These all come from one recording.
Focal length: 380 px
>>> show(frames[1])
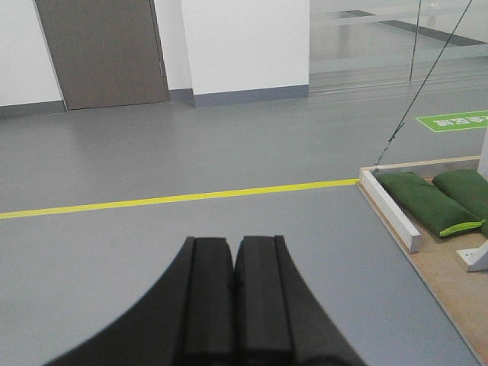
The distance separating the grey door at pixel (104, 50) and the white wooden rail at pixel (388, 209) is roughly 8 feet.
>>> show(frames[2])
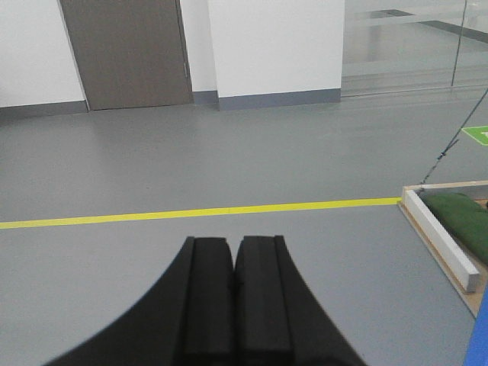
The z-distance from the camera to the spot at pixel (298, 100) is 10 feet.
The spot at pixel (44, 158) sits 8 feet from the camera.
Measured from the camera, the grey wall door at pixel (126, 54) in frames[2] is 10 feet away.
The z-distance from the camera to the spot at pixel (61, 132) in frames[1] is 9 feet.
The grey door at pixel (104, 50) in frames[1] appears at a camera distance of 10 feet.
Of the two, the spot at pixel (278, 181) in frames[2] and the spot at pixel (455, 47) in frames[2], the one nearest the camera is the spot at pixel (278, 181) in frames[2].
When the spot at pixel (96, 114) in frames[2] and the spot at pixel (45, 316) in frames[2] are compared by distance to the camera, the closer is the spot at pixel (45, 316) in frames[2].
